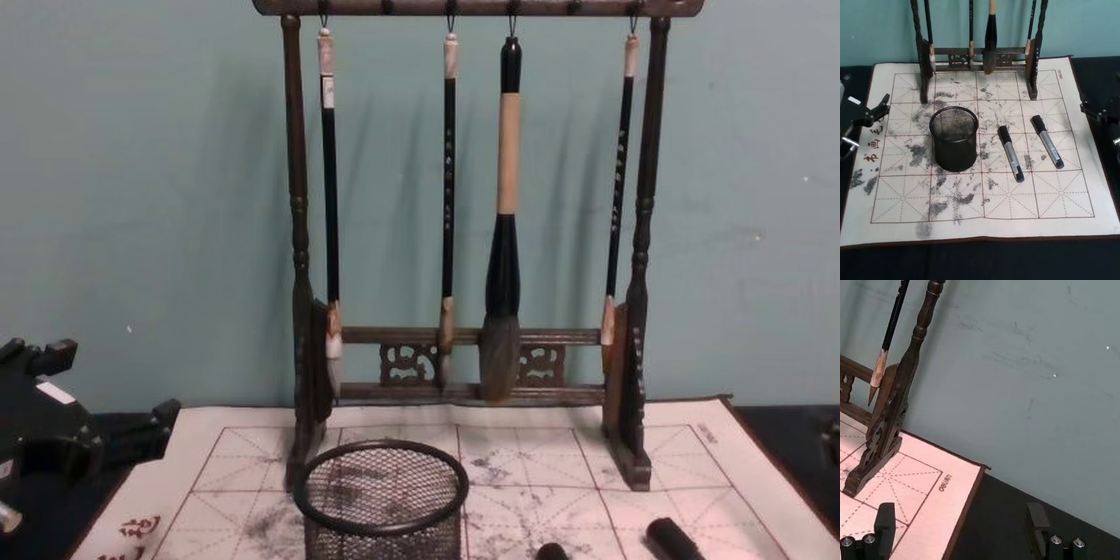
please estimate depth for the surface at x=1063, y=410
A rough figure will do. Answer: 16 in
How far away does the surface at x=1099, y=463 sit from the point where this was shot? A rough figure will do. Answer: 16 in
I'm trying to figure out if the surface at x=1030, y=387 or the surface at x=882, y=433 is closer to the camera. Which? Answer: The surface at x=882, y=433
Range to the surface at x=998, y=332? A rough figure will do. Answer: 15 in
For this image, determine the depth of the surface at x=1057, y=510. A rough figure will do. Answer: 17 in
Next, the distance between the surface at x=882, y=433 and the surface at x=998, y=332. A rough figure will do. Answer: 7 in
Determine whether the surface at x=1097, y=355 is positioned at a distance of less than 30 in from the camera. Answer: Yes
